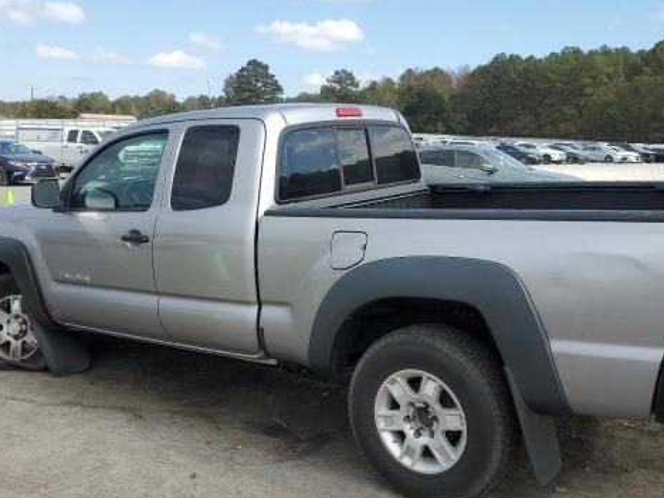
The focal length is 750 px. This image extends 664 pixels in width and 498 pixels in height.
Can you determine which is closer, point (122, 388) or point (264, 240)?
point (264, 240)

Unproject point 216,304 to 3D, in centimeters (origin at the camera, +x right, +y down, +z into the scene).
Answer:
(-62, 30, 412)

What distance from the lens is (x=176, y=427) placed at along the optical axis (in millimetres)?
4511

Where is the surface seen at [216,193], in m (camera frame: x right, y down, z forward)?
(-0.62, -0.30, 4.12)

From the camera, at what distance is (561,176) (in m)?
16.5

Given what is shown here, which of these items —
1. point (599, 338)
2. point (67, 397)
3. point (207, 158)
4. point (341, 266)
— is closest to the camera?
point (599, 338)

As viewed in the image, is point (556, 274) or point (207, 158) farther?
point (207, 158)

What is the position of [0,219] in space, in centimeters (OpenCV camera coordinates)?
(-228, -20, 534)

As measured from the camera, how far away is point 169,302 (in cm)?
435

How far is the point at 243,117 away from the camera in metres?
4.18

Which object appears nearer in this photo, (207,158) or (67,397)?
(207,158)

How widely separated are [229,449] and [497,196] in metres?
2.58

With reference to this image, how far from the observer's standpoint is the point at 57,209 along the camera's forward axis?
16.3 ft

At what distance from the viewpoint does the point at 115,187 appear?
15.6 feet

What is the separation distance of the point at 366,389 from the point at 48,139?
30.7 metres

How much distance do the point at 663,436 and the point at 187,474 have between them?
2628 mm

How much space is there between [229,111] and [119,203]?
3.03 ft

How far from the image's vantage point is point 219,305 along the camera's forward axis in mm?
4100

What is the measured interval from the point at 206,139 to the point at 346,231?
117cm

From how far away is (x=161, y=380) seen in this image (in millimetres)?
5365

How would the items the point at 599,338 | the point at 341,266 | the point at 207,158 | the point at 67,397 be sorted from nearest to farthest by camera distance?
the point at 599,338, the point at 341,266, the point at 207,158, the point at 67,397

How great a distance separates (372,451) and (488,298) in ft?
3.32

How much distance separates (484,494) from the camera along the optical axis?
11.0 feet
